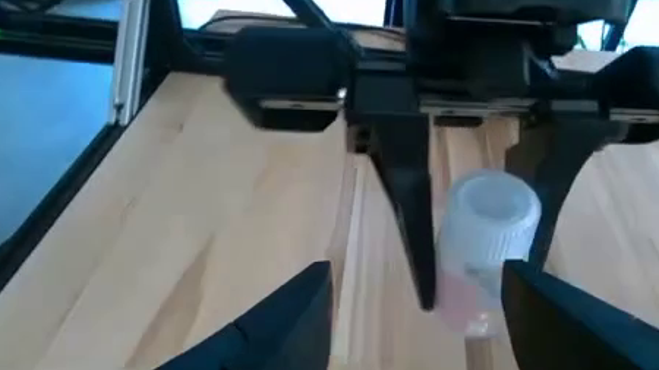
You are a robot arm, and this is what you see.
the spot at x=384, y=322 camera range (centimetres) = 32.2
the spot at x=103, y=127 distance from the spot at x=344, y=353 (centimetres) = 32.8
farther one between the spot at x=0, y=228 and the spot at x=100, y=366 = spot at x=0, y=228
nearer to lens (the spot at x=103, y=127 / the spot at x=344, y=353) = spot at x=344, y=353
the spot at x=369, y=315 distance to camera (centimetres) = 32.7
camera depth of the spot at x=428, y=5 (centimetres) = 15.2
